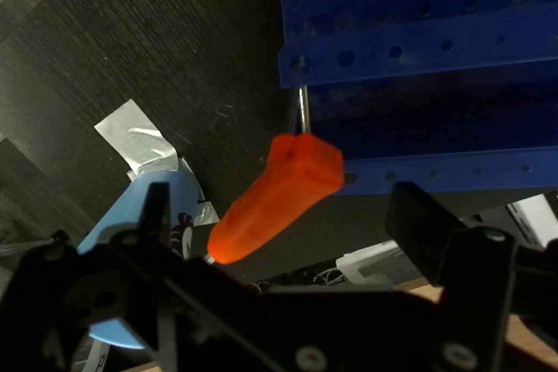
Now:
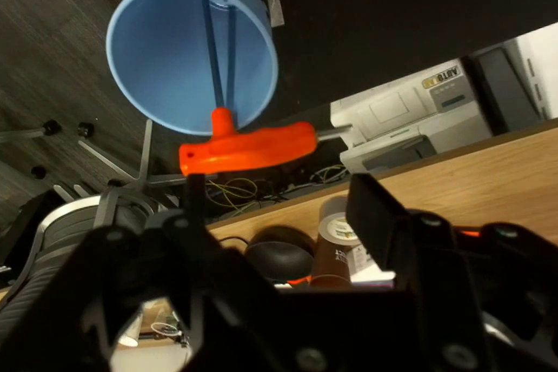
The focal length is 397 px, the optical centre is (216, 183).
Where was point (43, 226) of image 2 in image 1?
hidden
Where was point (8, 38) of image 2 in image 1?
[24, 159]
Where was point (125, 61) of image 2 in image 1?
moved
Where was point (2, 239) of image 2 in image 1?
hidden
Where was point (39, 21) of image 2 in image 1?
[52, 144]
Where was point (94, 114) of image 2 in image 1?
hidden
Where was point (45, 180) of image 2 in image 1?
hidden
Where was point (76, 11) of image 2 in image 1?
[86, 134]
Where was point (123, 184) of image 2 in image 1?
hidden
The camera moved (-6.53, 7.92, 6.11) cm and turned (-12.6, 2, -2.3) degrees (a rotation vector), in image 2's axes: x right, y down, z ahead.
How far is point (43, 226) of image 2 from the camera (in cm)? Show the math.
In image 1: hidden, so can't triangulate
Depth by eye ~ 180.8 cm
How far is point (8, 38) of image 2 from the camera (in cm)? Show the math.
In image 1: (24, 159)
Lens distortion: small
Corrected for the turn = (24, 159) rotated by (12.6, -2, 2.3) degrees = (1, 59)
Shift in y = 59 - 38 = 21 px
Pixels from centre = 59 - 183 = -124 px
Depth = (focal length * move down - pixels from centre * move ahead) / shift = (397 * 7.92 - (-124) * 6.11) / 21 = (3144.24 - (-757.64)) / 21 = 3901.88 / 21 = 185.8 cm
